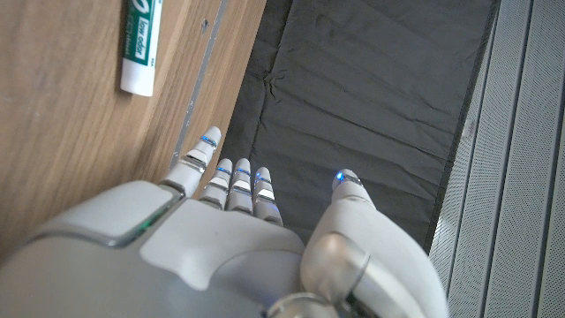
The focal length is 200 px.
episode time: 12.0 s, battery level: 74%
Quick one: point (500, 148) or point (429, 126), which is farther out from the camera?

point (500, 148)

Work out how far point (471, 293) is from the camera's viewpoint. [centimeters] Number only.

119.9

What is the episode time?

12.0 s

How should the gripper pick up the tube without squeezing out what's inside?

Grip it gently by the cap

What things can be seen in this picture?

A robot hand, a green-and-white tube, a wooden surface, dark fabric and a grey textured surface

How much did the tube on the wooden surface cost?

The photo can't tell me what the tube cost.

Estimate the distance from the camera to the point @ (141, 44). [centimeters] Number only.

12.2

